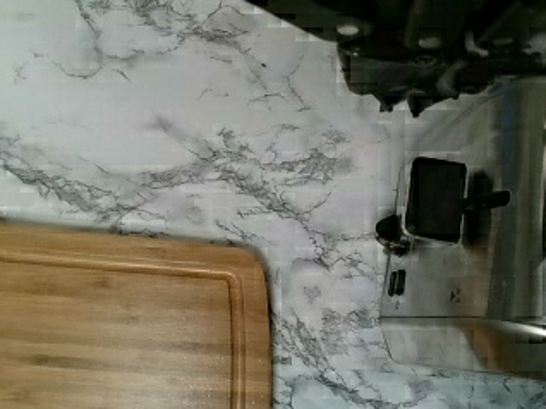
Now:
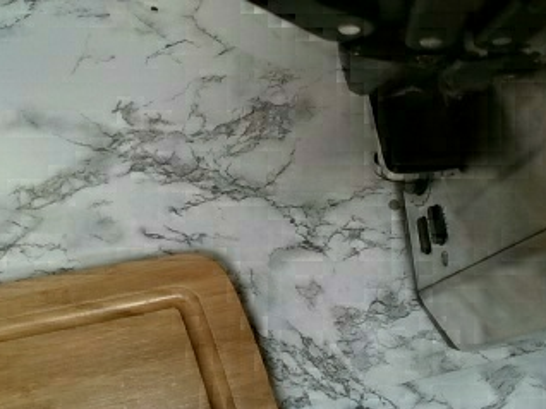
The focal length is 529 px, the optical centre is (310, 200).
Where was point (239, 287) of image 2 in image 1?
[267, 277]
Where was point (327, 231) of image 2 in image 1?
[335, 255]
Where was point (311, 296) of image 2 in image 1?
[312, 296]
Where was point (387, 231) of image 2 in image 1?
[376, 267]
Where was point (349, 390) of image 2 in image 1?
[318, 363]
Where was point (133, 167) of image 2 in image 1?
[221, 176]
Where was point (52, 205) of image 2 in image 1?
[164, 188]
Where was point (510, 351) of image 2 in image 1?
[432, 372]
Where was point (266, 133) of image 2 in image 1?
[315, 176]
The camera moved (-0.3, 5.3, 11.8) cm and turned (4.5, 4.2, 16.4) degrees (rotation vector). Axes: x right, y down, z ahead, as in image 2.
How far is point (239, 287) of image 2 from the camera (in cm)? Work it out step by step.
In image 1: (267, 277)
Lens distortion: small
With the camera's turn undone = (267, 277) rotated by (-4.5, -4.2, -16.4) degrees = (257, 335)
Shift in y = 335 - 287 = 48 px
Pixels from centre = 335 - 200 = 135 px
Depth = (focal length × move down - pixels from centre × move ahead) / shift = (529 × 5.3 - 135 × 11.8) / 48 = (2803.7 - 1593) / 48 = 1210.7 / 48 = 25.2 cm
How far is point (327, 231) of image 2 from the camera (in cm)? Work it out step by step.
In image 1: (335, 255)
Lens distortion: small
With the camera's turn undone = (335, 255) rotated by (-4.5, -4.2, -16.4) degrees = (317, 293)
Shift in y = 293 - 231 = 62 px
Pixels from centre = 293 - 200 = 93 px
Depth = (focal length × move down - pixels from centre × move ahead) / shift = (529 × 5.3 - 93 × 11.8) / 62 = (2803.7 - 1097.4) / 62 = 1706.3 / 62 = 27.5 cm
